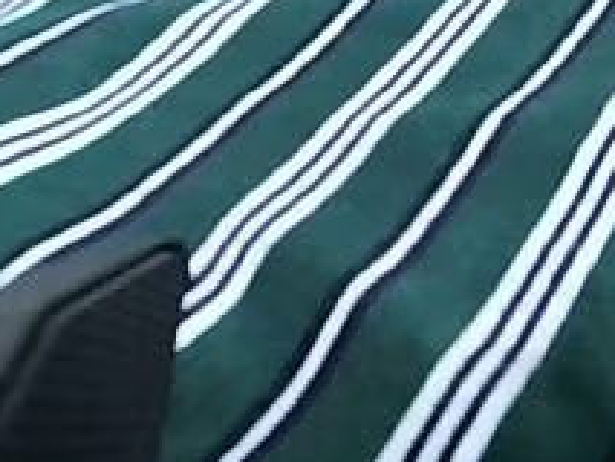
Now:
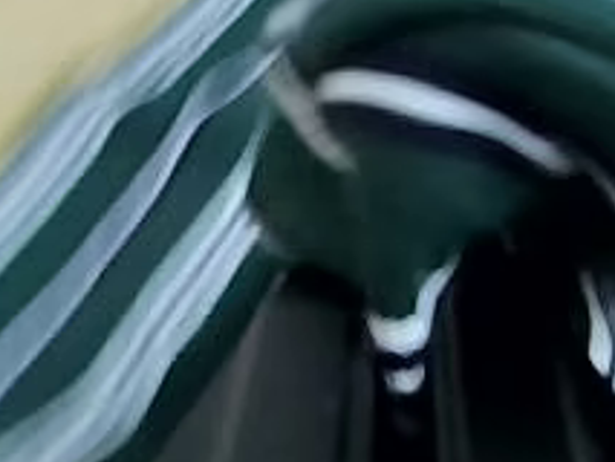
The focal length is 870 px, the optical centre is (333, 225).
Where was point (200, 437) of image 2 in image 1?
on the gripper
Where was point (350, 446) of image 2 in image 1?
on the gripper
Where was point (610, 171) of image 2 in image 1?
moved
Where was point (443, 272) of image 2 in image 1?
moved
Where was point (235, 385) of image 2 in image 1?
on the gripper
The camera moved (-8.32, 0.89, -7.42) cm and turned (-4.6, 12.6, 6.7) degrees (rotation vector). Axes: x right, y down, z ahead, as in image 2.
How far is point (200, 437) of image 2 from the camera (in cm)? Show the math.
In image 1: it moves with the camera, so can't triangulate
Estimated depth ≈ 6.4 cm
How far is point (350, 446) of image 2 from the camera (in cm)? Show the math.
In image 1: it moves with the camera, so can't triangulate
Estimated depth ≈ 6.1 cm
